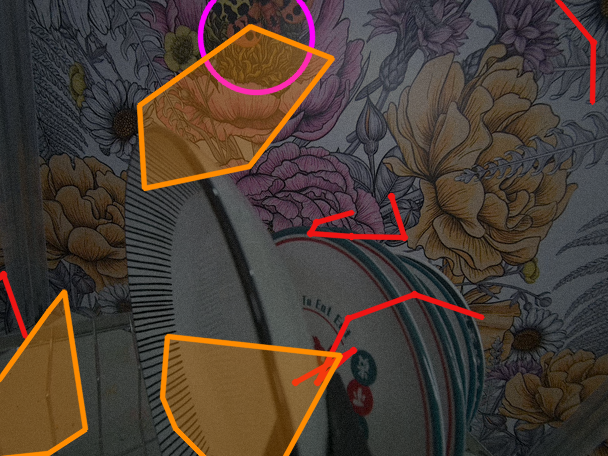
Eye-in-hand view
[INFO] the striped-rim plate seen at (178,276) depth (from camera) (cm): 18.9
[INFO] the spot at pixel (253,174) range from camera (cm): 45.8
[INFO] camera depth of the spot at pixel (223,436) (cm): 16.3
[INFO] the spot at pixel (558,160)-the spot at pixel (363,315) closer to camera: spot at pixel (363,315)
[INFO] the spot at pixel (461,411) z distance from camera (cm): 12.0
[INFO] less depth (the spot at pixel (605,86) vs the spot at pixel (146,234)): spot at pixel (146,234)
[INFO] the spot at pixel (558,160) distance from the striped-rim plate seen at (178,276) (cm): 55.1
